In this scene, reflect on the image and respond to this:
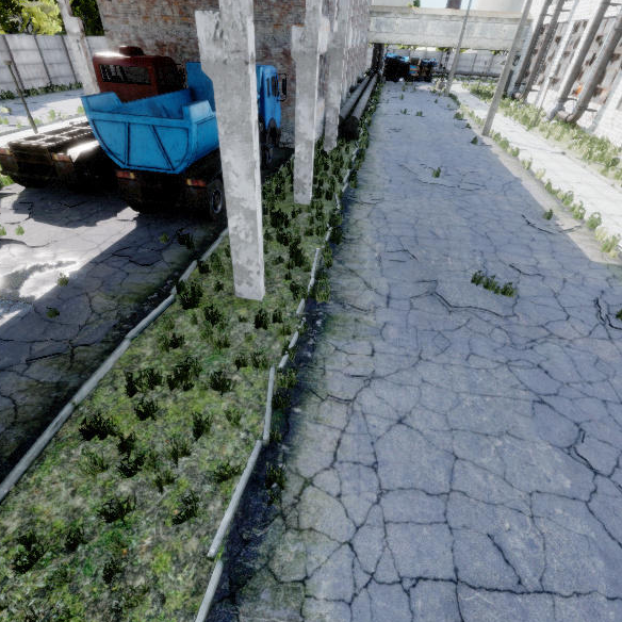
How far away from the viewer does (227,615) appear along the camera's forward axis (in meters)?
3.45

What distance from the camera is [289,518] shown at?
422 centimetres

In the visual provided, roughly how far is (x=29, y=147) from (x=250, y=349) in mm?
10703

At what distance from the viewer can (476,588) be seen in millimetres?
3756

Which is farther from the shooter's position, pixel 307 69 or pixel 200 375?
pixel 307 69

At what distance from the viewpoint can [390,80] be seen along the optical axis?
180 ft

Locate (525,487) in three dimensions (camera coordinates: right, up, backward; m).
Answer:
(2.98, -2.46, -4.70)

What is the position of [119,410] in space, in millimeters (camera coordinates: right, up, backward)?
(-3023, -1581, -5302)

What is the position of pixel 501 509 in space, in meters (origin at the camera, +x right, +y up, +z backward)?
(2.50, -2.63, -4.45)

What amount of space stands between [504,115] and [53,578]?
3956 cm

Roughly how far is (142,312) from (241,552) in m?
5.16

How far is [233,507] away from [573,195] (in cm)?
1777

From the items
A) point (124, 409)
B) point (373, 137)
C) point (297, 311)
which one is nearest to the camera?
point (124, 409)

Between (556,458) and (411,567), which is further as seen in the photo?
(556,458)

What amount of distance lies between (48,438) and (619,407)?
9.16 m

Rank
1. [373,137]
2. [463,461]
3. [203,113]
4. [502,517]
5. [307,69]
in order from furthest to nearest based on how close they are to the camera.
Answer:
1. [373,137]
2. [307,69]
3. [203,113]
4. [463,461]
5. [502,517]

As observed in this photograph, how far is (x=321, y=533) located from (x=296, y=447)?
3.83ft

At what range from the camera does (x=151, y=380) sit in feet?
18.1

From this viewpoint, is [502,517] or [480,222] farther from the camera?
[480,222]

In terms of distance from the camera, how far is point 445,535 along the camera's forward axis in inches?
164

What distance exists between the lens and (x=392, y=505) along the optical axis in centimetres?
441

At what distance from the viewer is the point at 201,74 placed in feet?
42.1

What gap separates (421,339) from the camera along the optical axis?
703cm
